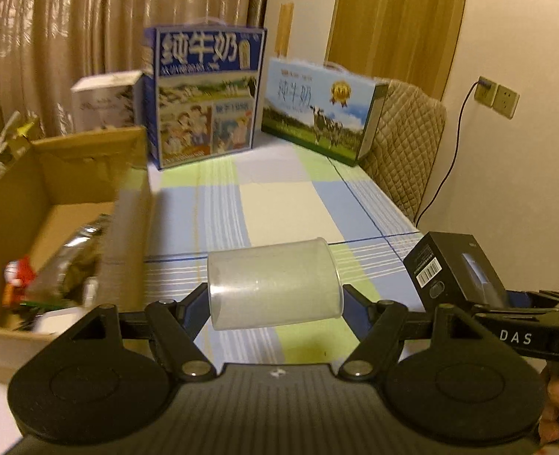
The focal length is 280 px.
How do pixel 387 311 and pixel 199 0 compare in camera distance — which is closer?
pixel 387 311

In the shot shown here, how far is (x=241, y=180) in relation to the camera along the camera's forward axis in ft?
1.687

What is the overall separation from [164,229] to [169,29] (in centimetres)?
33.2

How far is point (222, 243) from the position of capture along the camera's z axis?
384 millimetres

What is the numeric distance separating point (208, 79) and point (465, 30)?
0.910 meters

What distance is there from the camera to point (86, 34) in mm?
897

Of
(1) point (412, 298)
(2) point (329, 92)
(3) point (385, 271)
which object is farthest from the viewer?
(2) point (329, 92)

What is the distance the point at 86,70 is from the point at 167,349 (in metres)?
1.655

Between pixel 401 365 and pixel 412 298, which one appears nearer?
pixel 401 365

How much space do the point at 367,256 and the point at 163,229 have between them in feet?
1.011

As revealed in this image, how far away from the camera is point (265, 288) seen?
0.446ft

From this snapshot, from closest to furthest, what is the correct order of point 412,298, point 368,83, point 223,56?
point 412,298 < point 223,56 < point 368,83

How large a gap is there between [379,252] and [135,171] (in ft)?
1.198

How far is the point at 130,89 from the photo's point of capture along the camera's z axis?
0.390 metres

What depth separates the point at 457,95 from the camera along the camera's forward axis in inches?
29.52

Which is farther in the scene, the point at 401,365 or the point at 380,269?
the point at 380,269

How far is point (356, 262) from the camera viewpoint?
0.390 metres

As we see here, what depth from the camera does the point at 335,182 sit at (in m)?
0.558

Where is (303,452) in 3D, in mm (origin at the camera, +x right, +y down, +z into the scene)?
(4, 40, 37)

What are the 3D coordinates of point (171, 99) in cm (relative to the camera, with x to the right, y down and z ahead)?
(-19.2, -22.7, 42.9)

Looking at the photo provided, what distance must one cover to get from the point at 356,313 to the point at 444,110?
1.002 metres

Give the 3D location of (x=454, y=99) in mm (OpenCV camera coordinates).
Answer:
(634, -457, 770)

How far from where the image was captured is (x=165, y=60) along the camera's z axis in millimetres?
373
